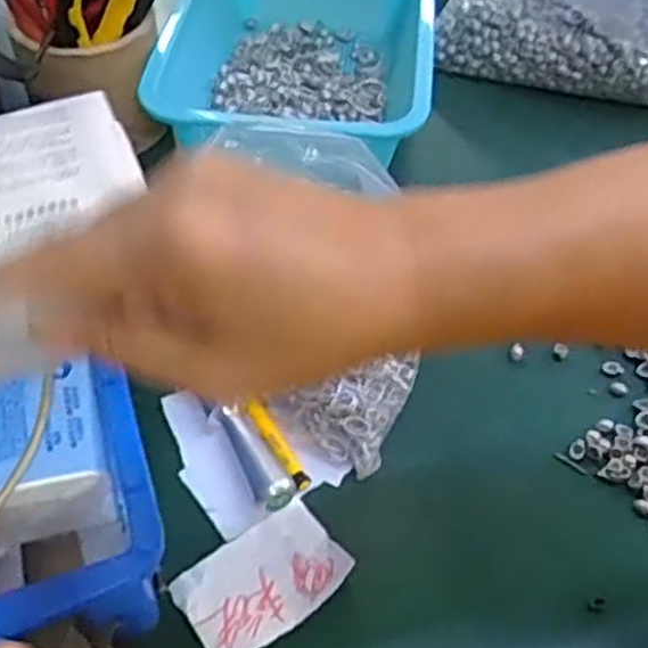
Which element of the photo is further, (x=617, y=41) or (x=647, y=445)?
(x=617, y=41)

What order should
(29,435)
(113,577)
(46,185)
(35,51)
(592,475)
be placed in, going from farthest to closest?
(35,51)
(592,475)
(46,185)
(29,435)
(113,577)

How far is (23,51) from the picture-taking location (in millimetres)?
544

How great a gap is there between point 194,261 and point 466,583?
0.829 feet

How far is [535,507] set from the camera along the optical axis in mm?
420

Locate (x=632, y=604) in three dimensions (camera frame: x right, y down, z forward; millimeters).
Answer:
(148, 133, 386)

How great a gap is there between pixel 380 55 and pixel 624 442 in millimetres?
382

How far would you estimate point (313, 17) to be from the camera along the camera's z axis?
689 millimetres

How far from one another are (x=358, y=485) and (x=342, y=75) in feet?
1.187

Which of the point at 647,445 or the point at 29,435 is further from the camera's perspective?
the point at 647,445

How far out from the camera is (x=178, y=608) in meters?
0.385

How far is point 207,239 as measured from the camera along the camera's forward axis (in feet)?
0.699

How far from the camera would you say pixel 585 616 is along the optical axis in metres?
0.383

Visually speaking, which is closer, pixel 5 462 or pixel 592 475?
pixel 5 462

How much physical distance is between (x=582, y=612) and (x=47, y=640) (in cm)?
23.8

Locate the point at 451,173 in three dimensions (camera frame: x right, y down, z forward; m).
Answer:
(0.101, -0.119, 0.619)

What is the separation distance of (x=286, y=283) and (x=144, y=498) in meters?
0.151

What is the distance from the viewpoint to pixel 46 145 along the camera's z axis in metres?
0.409

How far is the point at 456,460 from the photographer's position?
1.428 ft

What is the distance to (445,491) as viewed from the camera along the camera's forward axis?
0.425m

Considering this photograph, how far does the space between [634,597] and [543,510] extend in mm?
58

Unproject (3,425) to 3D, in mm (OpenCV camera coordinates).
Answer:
(-132, 41, 343)

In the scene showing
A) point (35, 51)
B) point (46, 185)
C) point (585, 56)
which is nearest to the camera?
point (46, 185)
